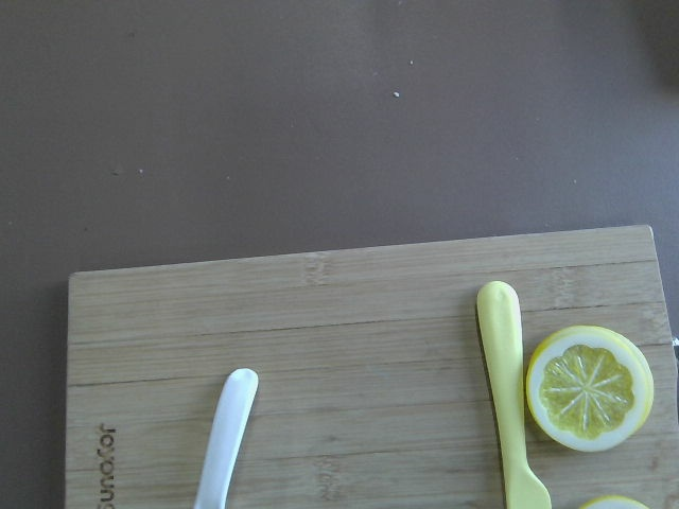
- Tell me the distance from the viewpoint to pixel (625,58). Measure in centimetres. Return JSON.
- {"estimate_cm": 30.5}
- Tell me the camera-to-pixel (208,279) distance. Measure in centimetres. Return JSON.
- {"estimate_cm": 27.8}
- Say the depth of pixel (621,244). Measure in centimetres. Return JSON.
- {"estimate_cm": 26.9}
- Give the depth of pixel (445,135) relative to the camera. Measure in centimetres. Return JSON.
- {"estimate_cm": 30.3}
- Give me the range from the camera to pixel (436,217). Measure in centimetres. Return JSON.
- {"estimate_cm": 29.4}
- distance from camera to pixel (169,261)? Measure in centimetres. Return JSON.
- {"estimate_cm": 29.8}
